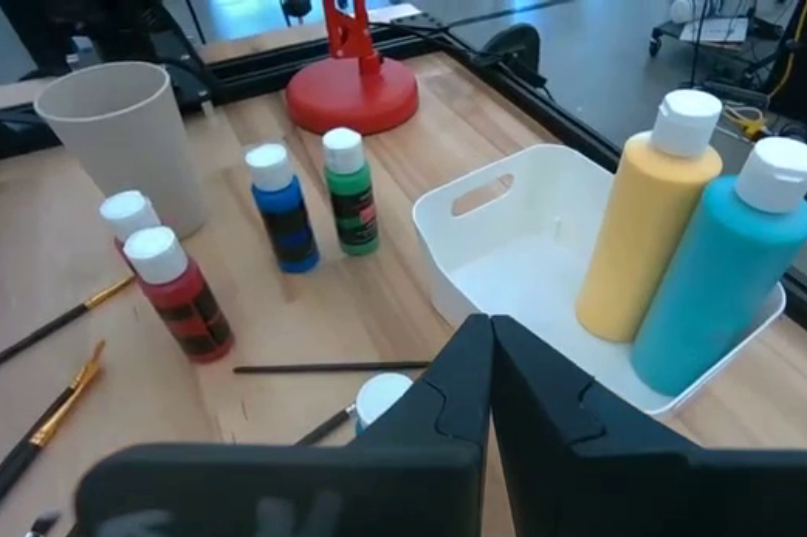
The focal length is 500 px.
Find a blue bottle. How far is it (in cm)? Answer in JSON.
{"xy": [753, 222], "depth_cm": 22.1}
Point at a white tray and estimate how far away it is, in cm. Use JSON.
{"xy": [508, 249], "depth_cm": 40.9}
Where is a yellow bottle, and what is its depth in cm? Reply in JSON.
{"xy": [671, 160], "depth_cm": 25.1}
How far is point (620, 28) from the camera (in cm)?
280.7
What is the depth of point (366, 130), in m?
0.527
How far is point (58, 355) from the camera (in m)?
0.345
